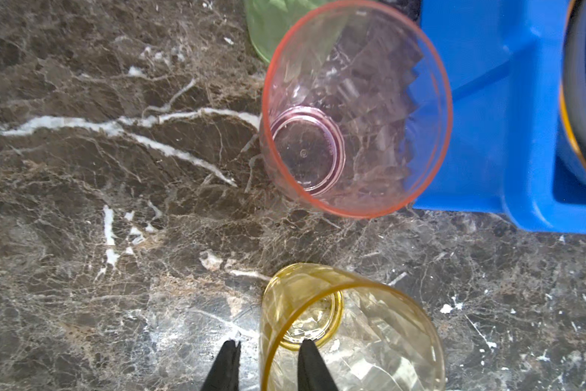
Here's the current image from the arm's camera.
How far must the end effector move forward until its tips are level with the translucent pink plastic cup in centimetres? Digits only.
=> 14.3
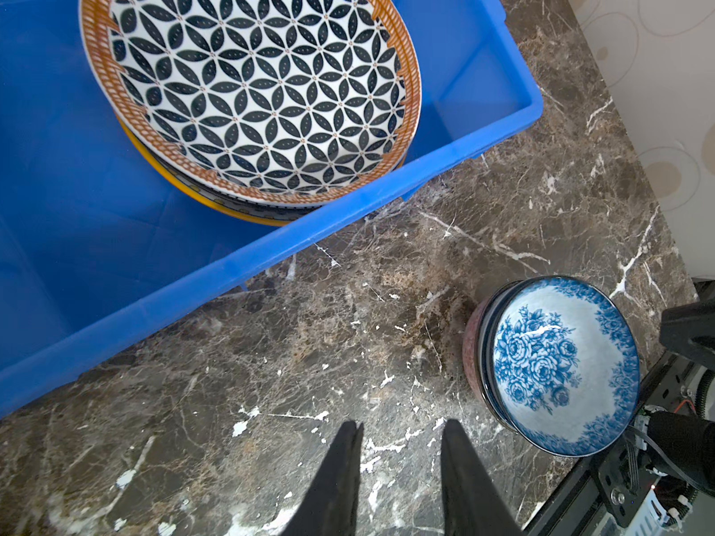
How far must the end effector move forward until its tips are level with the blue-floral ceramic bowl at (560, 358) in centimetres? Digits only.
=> 13.8
